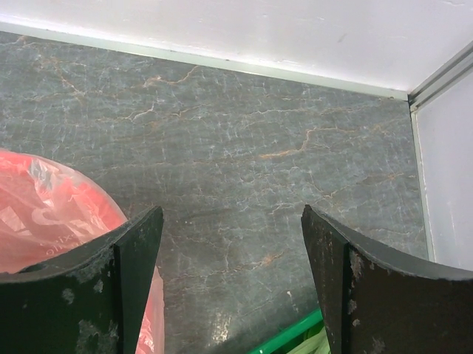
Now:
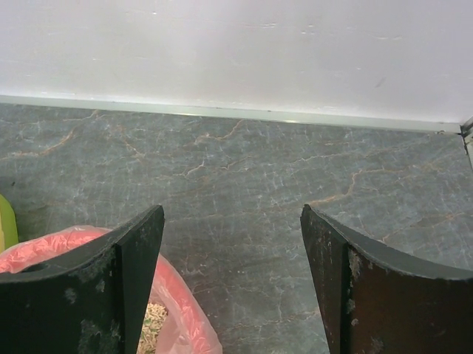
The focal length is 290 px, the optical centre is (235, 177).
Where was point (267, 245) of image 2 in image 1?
[218, 197]
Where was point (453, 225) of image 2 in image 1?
[393, 184]
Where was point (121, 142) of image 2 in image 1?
[56, 77]
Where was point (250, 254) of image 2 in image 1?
[199, 204]
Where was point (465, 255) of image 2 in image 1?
[400, 211]
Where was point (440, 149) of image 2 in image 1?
[389, 113]
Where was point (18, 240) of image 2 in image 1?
out of view
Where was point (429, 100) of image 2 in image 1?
[384, 63]
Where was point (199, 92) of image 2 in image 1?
[151, 28]
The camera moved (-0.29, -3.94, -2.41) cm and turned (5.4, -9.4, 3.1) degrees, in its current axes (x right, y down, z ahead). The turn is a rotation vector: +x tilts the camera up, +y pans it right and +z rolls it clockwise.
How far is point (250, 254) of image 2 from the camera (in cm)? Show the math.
Match in image 1: (199, 204)
Lens distortion: small
Corrected for the turn = (199, 204) rotated by (-5.4, 9.4, -3.1) degrees = (249, 232)
Parallax in y = 232 - 254 = -22 px
Pixels from centre = 232 - 177 = 55 px
Depth = (focal length * move down - pixels from centre * move ahead) / parallax = (290 * (-3.94) - 55 * (-2.41)) / (-22) = (-1142.6 - (-132.55)) / (-22) = -1010.05 / (-22) = 45.9 cm
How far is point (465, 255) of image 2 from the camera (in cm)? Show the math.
Match in image 1: (400, 211)
Lens distortion: small
Corrected for the turn = (400, 211) rotated by (-5.4, 9.4, -3.1) degrees = (476, 233)
Parallax in y = 233 - 255 = -22 px
Pixels from centre = 233 - 177 = 56 px
Depth = (focal length * move down - pixels from centre * move ahead) / parallax = (290 * (-3.94) - 56 * (-2.41)) / (-22) = (-1142.6 - (-134.96)) / (-22) = -1007.64 / (-22) = 45.8 cm
